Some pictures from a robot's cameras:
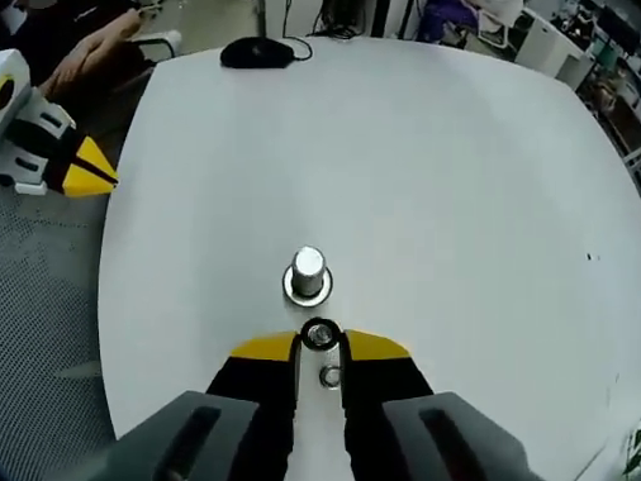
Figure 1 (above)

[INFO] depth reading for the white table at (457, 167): 0.272m
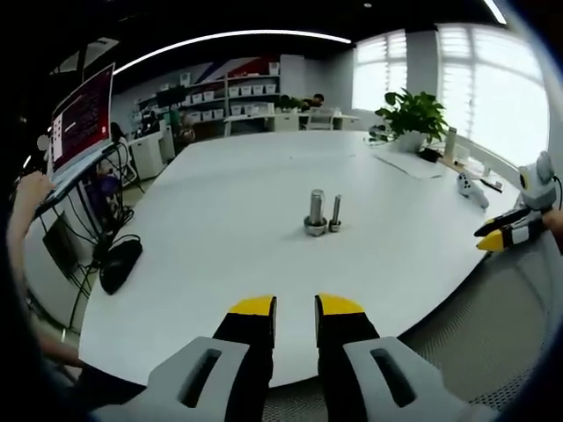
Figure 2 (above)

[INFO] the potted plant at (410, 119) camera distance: 0.718m
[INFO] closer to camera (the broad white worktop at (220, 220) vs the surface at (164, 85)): the broad white worktop at (220, 220)
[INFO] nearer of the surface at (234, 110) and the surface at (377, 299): the surface at (377, 299)
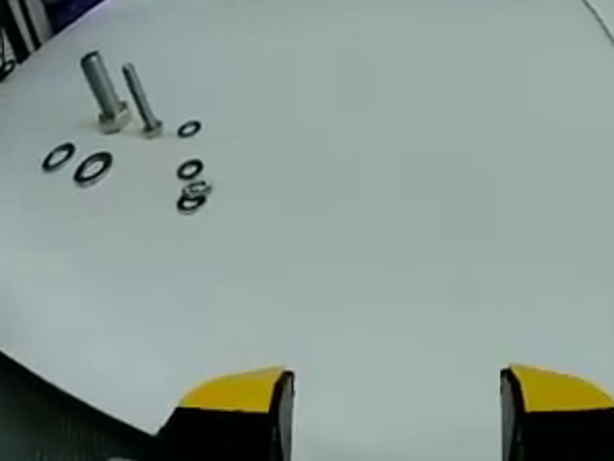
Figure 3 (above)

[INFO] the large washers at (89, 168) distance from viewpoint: 0.314m
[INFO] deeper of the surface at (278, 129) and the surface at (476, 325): the surface at (278, 129)
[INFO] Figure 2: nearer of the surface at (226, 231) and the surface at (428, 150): the surface at (226, 231)
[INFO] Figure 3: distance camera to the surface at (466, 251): 0.196m
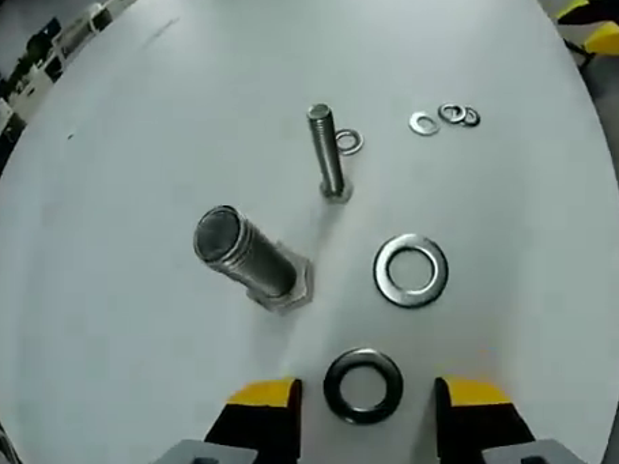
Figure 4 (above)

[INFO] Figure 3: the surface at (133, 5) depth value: 0.628m
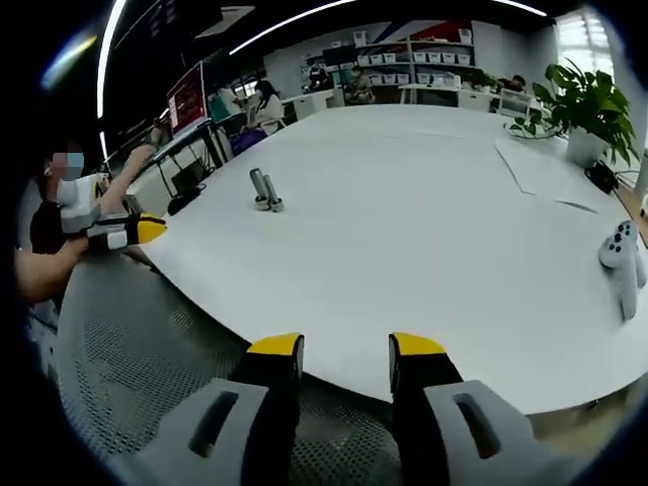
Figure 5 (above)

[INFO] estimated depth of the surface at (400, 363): 0.073m
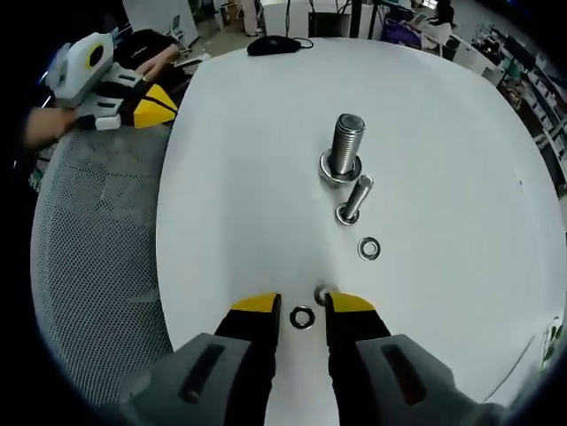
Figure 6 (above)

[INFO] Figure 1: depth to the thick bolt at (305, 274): 0.143m
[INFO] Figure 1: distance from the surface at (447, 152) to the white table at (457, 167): 0.023m
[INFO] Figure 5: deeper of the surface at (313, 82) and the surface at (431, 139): the surface at (313, 82)
